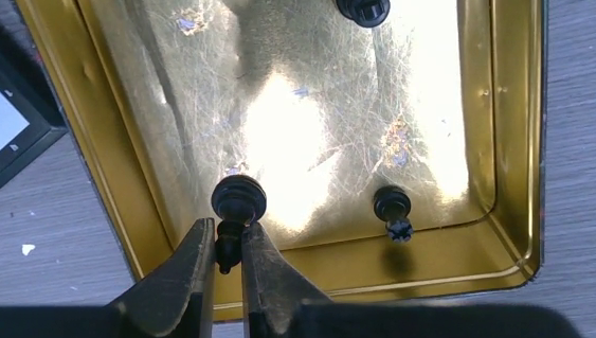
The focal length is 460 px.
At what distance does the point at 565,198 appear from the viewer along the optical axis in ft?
0.782

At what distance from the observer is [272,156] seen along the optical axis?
0.738 feet

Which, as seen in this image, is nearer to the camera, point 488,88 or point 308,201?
point 488,88

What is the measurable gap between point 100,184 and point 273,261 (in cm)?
10.6

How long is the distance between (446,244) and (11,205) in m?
0.236

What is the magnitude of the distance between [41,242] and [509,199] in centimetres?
25.0

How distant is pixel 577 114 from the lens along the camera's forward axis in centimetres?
22.0

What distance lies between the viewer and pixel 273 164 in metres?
0.227

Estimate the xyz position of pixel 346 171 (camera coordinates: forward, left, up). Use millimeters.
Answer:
(228, -23, -1)

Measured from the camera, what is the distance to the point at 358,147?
223 millimetres

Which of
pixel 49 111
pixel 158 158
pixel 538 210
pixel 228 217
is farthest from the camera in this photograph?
pixel 158 158

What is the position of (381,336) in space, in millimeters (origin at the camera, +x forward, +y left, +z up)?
(33, -6, -12)

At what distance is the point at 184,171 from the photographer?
0.749ft

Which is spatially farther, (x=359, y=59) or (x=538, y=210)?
(x=359, y=59)

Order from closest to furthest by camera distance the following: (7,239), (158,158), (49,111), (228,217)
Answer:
(228,217), (49,111), (158,158), (7,239)

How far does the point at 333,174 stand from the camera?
0.229 m

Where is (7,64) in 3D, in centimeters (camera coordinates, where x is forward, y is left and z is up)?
(19.3, 13.2, 4.8)

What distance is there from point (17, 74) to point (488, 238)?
0.757ft

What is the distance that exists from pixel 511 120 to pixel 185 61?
0.141 meters

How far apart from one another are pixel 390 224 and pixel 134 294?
0.485ft

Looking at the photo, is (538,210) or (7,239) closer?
(538,210)

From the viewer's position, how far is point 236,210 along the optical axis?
0.489ft

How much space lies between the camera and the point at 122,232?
0.189 metres
